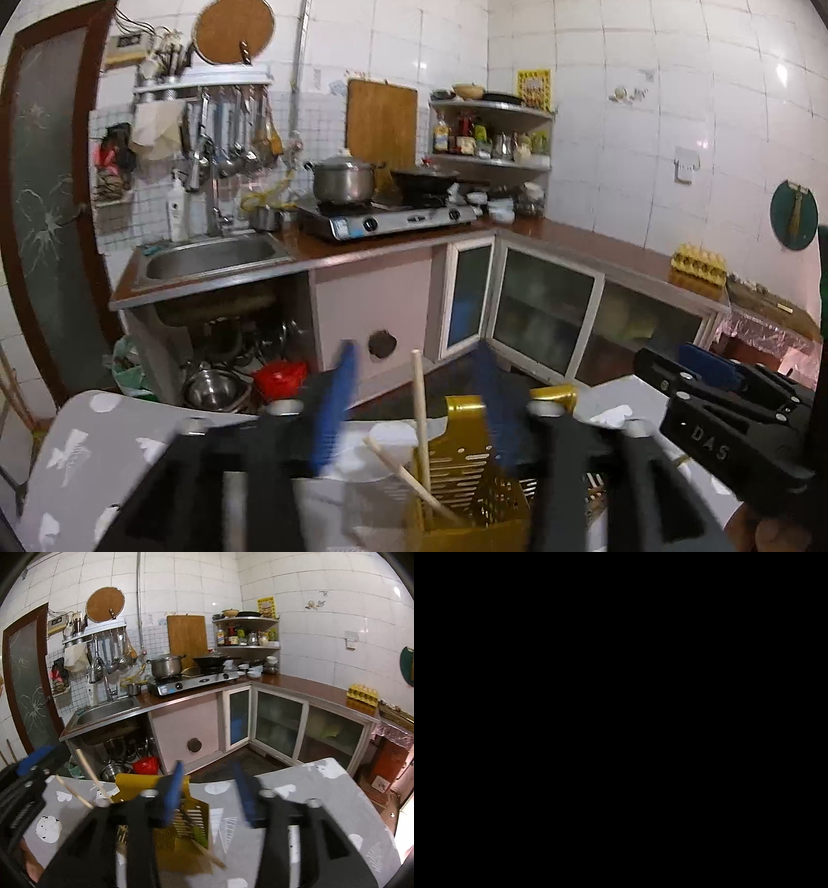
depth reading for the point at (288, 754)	4 feet
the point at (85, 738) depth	3 feet
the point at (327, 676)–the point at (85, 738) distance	7 feet
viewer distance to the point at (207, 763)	5 feet
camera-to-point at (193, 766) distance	4 feet
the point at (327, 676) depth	4 feet
